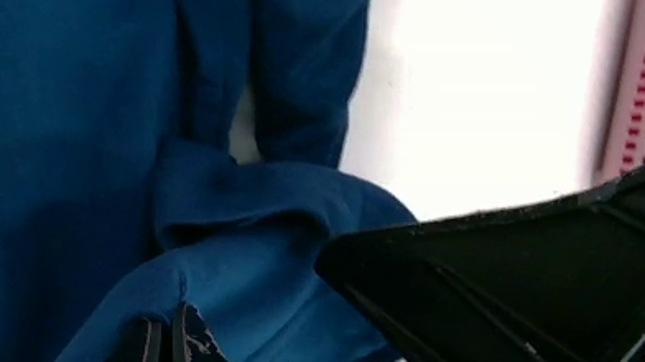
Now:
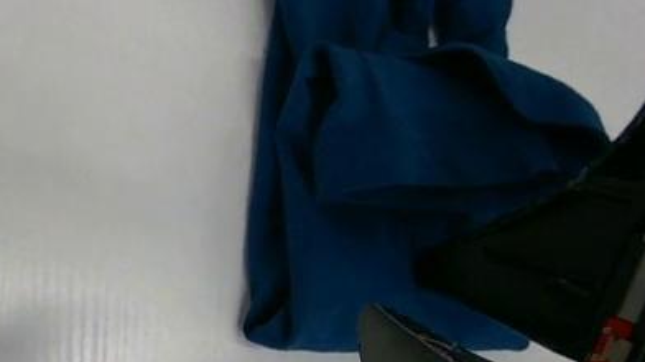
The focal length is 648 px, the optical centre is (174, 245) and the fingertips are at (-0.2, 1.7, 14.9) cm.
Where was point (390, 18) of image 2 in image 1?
[176, 115]
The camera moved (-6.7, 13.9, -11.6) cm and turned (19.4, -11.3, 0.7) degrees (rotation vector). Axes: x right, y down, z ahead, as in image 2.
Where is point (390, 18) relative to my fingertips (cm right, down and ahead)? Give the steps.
Match in image 1: (176, 115)
Lens distortion: small
With the camera's turn undone = (176, 115) rotated by (-19.4, 11.3, -0.7) degrees = (306, 336)
Parallax in y = 336 - 18 = 318 px
Pixels from centre = 336 - 245 = 91 px
Depth = (focal length * move down - pixels from centre * move ahead) / parallax = (648 * 13.9 - 91 * (-11.6)) / 318 = (9007.2 - (-1055.6)) / 318 = 10062.8 / 318 = 31.6 cm
Right of the camera = (x - centre x) * depth / focal length = (390 - 174) * 31.6 / 648 = 10.5 cm
Down from the camera = (y - centre y) * depth / focal length = (18 - 245) * 31.6 / 648 = -11.1 cm
Offset = (right, down, depth) - fingertips = (10.5, -11.1, 31.6) - (-0.2, 1.7, 14.9) = (10.7, -12.8, 16.7) cm
Between the fingers? no
